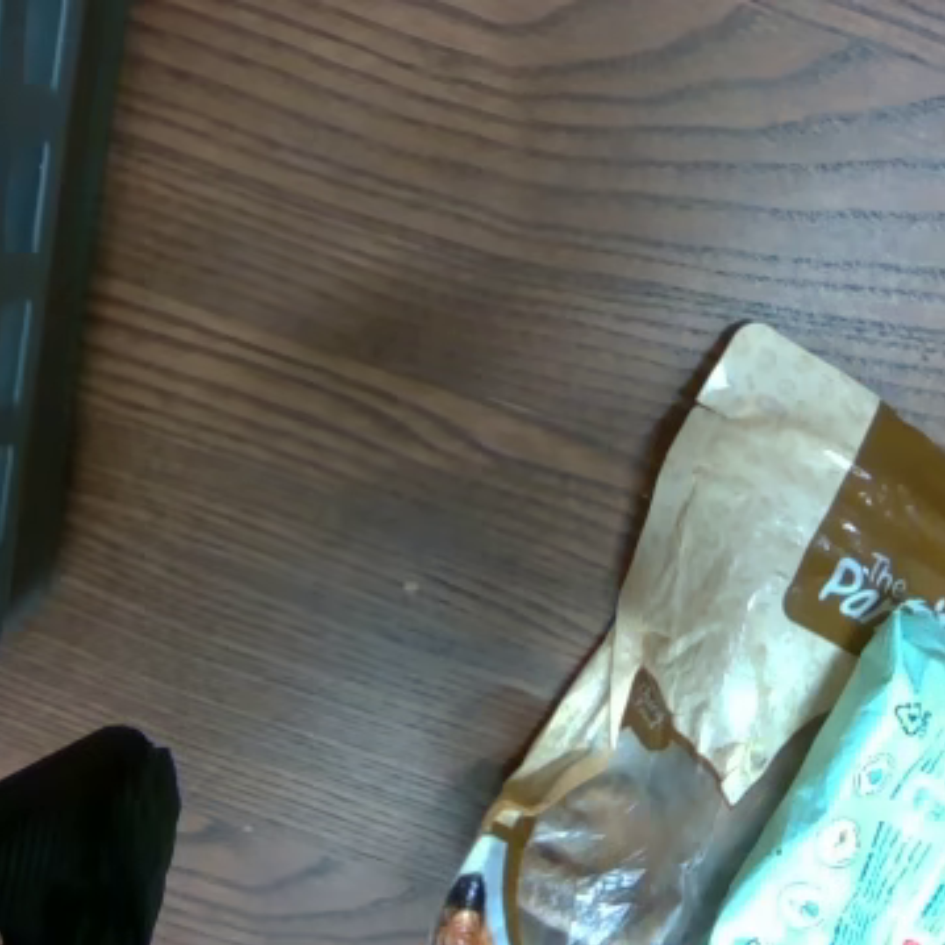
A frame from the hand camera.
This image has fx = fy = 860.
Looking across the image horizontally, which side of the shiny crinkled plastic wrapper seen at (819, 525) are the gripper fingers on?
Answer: left
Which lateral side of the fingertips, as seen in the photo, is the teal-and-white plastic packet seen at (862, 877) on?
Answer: right
